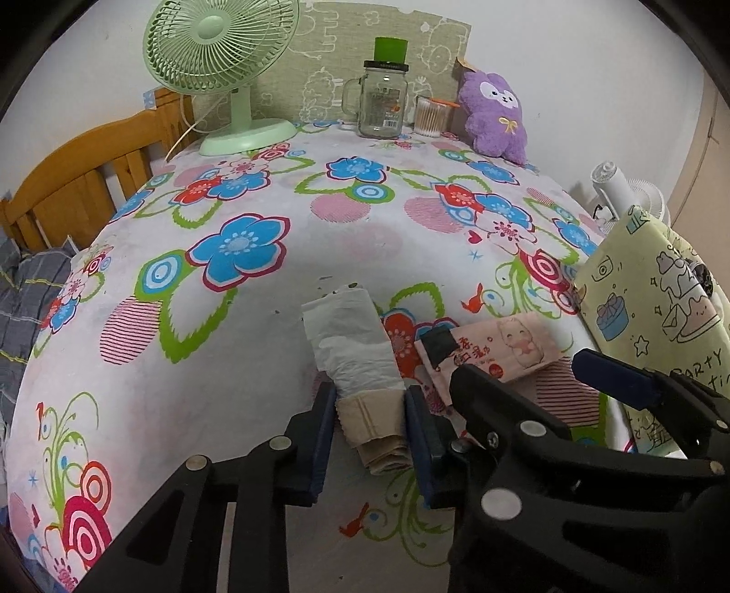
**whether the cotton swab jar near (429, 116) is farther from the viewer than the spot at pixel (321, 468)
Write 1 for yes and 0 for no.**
1

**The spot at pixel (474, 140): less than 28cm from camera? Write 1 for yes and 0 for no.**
0

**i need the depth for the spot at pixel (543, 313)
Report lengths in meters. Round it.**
~0.18m.

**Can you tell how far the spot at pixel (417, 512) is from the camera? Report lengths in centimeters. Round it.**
~10cm.

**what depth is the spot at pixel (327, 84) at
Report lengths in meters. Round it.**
~0.41m.

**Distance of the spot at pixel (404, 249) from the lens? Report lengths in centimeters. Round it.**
~21cm.

